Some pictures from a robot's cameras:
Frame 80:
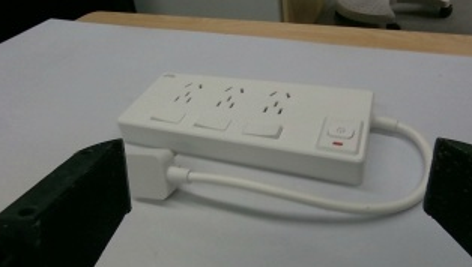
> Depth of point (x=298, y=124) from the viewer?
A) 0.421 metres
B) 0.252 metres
B) 0.252 metres
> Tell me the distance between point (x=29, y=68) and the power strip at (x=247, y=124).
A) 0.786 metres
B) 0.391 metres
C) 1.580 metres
B) 0.391 metres
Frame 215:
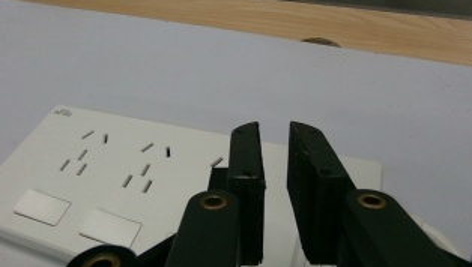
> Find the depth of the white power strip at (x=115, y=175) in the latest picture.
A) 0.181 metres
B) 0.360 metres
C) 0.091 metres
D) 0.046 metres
A) 0.181 metres
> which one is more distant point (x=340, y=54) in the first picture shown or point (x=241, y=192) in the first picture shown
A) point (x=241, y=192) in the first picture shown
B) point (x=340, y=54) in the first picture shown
B) point (x=340, y=54) in the first picture shown
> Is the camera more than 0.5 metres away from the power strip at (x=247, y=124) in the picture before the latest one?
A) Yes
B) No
B) No
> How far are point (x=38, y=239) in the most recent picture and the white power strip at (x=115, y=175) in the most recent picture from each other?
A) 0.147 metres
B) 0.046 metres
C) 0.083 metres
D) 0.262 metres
B) 0.046 metres
